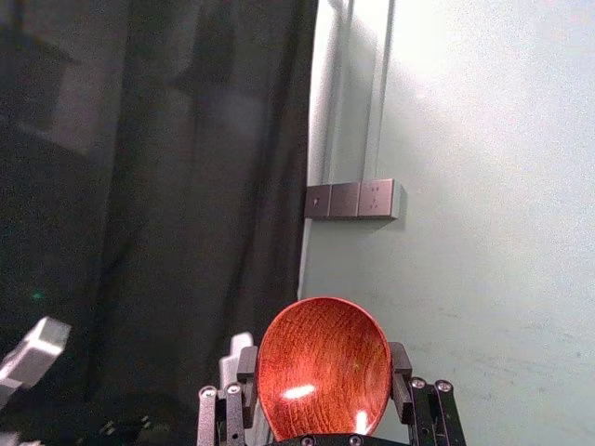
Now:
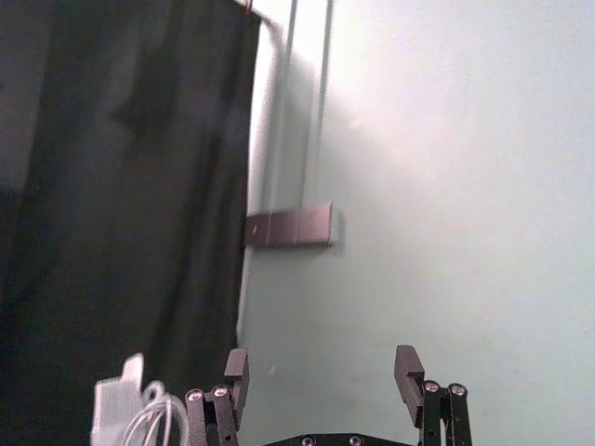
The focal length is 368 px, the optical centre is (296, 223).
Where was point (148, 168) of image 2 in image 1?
[215, 143]
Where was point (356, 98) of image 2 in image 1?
[423, 67]
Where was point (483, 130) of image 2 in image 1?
[565, 106]
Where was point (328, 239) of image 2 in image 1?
[390, 213]
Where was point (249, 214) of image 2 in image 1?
[309, 185]
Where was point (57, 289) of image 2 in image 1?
[142, 256]
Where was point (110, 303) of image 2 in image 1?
[186, 269]
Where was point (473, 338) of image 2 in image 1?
[536, 319]
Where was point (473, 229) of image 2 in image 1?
[544, 210]
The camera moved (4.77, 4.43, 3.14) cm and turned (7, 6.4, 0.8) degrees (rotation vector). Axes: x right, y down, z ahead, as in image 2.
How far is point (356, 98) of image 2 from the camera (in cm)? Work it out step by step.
Same point in image 1: (423, 67)
Lens distortion: small
With the camera's turn undone = (423, 67) rotated by (-7, -6.4, -0.8) degrees = (373, 120)
Shift in y = 120 - 98 = 22 px
Pixels from centre = 120 - 223 = -103 px
Depth = (focal length * move down - pixels from centre * move ahead) / shift = (368 * 4.43 - (-103) * 3.14) / 22 = (1630.24 - (-323.42)) / 22 = 1953.66 / 22 = 88.8 cm
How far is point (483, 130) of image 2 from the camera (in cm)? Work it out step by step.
Same point in image 1: (565, 106)
Lens distortion: small
With the camera's turn undone = (565, 106) rotated by (-7, -6.4, -0.8) degrees = (499, 157)
Shift in y = 157 - 130 = 27 px
Pixels from centre = 157 - 223 = -66 px
Depth = (focal length * move down - pixels from centre * move ahead) / shift = (368 * 4.43 - (-66) * 3.14) / 27 = (1630.24 - (-207.24)) / 27 = 1837.48 / 27 = 68.1 cm
